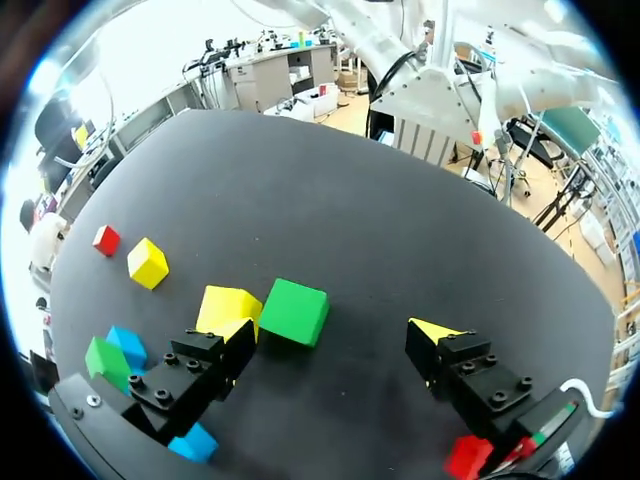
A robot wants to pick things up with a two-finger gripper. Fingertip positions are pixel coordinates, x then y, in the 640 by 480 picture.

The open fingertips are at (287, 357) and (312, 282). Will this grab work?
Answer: Yes

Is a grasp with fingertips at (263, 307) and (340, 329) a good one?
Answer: No

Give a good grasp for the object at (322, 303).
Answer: [[281, 375], [317, 266]]

